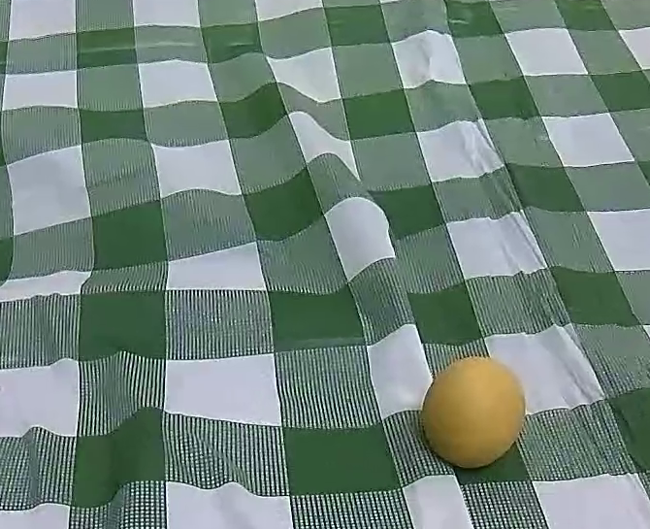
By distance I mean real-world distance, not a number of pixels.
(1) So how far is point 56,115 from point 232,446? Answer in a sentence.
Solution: They're about 7 inches apart.
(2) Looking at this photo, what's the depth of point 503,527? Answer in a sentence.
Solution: It's 6 inches away.
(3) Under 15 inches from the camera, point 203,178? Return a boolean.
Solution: True
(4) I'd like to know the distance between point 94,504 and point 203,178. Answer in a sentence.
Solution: I'd say 6 inches.
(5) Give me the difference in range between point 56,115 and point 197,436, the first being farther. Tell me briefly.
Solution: Looks like 4 inches.
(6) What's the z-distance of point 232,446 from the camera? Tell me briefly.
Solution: 7 inches or so.
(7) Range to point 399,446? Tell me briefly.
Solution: 7 inches or so.
